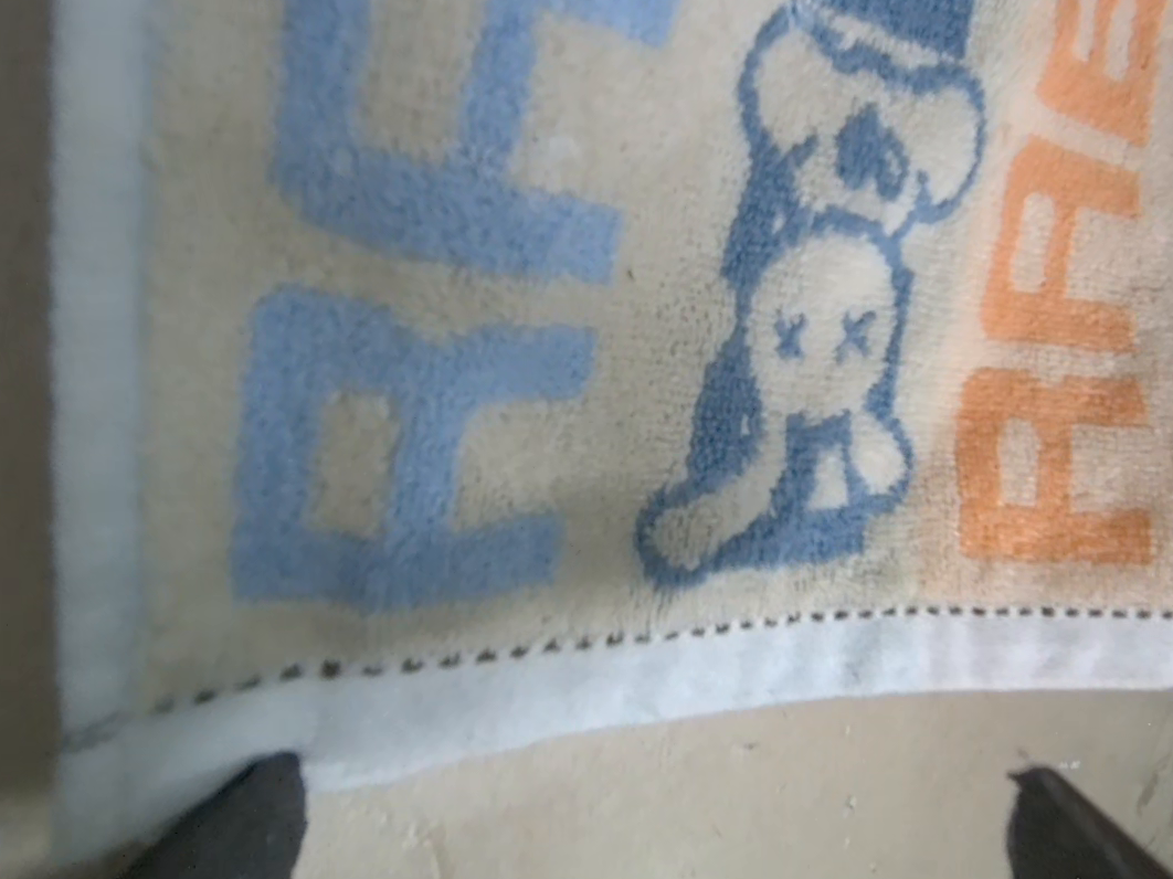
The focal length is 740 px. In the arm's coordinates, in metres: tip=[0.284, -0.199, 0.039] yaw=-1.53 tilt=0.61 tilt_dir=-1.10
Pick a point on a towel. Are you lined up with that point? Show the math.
Towel: at (760, 260)
Spot straight below the gripper: (569, 719)
Gap right in the picture ≈ 0.031 m
Gap up in the picture ≈ 0.064 m
Picture right, in the arm's axes = (cos(yaw), sin(yaw)) = (cos(-1.53), sin(-1.53)) = (0.041, -0.999)
Picture up, in the arm's axes = (-sin(yaw), cos(yaw)) = (0.999, 0.041)
Move = gap right × picture right + gap up × picture up = 0.031 × (0.041, -0.999) + 0.064 × (0.999, 0.041) = (0.065, -0.028) m
Goal = tip + move = (0.284, -0.199) + (0.065, -0.028) = (0.349, -0.227) m
Distance to move = √(0.065² + (-0.028)²) = 0.071 m
Lined up (within 0.02 m)? 0.071 ≥ 0.02, so no
